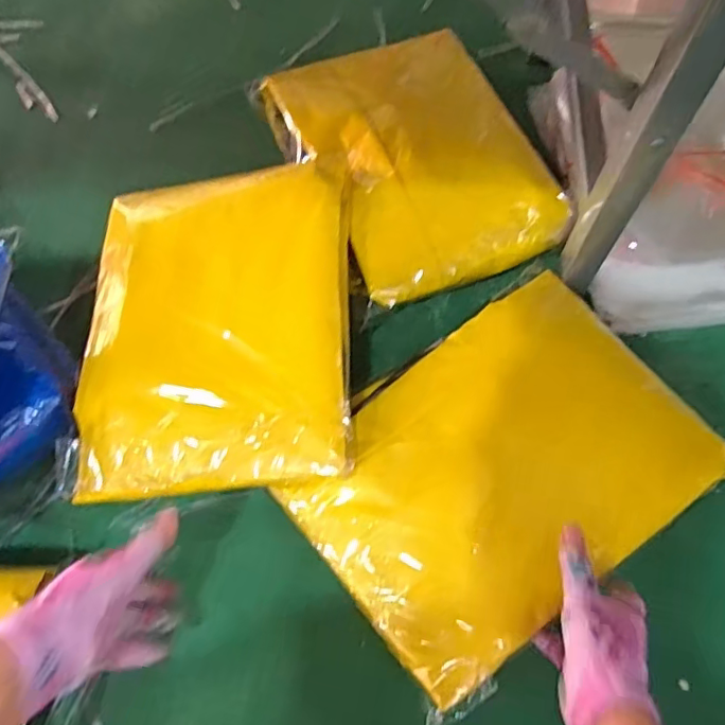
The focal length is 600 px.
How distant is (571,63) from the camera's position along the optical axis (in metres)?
0.39

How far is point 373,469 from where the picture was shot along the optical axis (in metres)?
0.49

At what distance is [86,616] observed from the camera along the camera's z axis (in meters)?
0.37

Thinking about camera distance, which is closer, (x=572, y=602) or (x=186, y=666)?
(x=572, y=602)

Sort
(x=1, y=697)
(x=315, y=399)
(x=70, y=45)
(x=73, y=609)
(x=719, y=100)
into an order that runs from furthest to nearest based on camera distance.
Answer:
(x=70, y=45)
(x=719, y=100)
(x=315, y=399)
(x=73, y=609)
(x=1, y=697)

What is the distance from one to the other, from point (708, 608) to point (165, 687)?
17.98 inches

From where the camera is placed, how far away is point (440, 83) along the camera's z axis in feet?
2.12

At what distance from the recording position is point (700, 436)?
0.51 metres

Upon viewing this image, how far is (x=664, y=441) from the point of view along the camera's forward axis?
1.652 feet

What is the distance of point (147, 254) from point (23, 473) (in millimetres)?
240

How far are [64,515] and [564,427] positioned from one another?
457 millimetres

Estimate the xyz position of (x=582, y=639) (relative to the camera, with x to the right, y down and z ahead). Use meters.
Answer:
(0.144, 0.181, 0.394)

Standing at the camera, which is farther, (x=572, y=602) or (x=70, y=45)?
(x=70, y=45)

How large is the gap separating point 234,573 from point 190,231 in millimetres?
317

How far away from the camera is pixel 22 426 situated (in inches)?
20.45

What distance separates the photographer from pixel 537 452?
1.579 ft

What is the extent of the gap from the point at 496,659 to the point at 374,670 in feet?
0.36

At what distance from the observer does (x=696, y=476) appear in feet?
1.63

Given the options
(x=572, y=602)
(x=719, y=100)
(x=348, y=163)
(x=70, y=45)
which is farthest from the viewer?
(x=70, y=45)

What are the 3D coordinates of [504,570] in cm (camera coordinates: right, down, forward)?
(10.8, 16.0, 46.2)

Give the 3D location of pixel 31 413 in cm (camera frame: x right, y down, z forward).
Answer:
(-28.8, 4.5, 52.5)

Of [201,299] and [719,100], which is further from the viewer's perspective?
[719,100]

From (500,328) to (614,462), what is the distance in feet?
0.48
